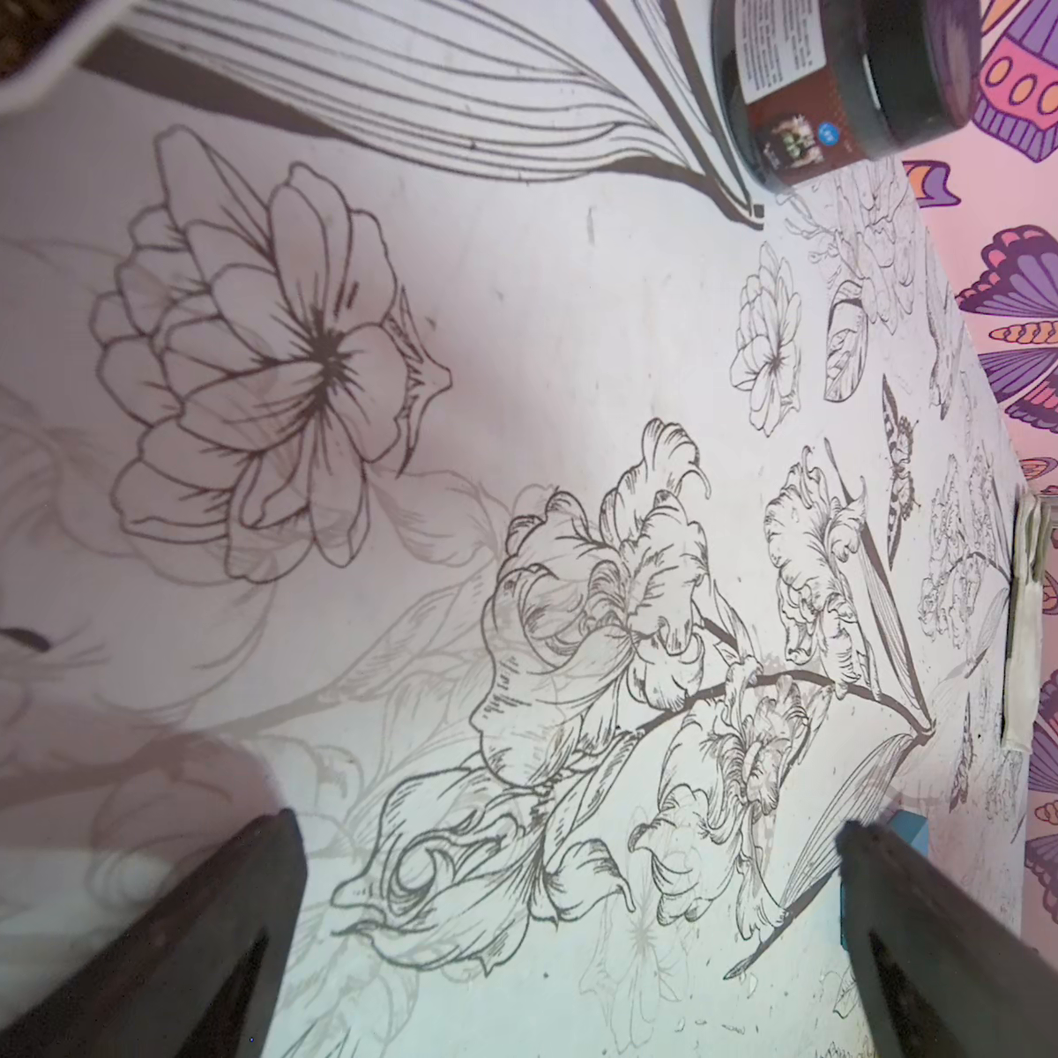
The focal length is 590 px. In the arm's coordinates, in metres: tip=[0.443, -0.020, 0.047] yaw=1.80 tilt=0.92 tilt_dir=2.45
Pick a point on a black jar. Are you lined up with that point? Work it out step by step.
Black jar: pixel (850, 78)
Spot straight below the gripper: (457, 791)
Error right in the picture ≈ 0.101 m
Error up in the picture ≈ 0.168 m
Picture right, in the arm's axes = (cos(yaw), sin(yaw)) = (cos(1.80), sin(1.80)) = (-0.227, 0.974)
Picture up, in the arm's axes = (-sin(yaw), cos(yaw)) = (-0.974, -0.227)
Move = error right × picture right + error up × picture up = 0.101 × (-0.227, 0.974) + 0.168 × (-0.974, -0.227) = (-0.187, 0.060) m
New position = tip + move = (0.443, -0.020) + (-0.187, 0.060) = (0.256, 0.040) m
Length of the move = √((-0.187)² + 0.060²) = 0.196 m
Lined up (within 0.02 m)? 0.196 ≥ 0.02, so no
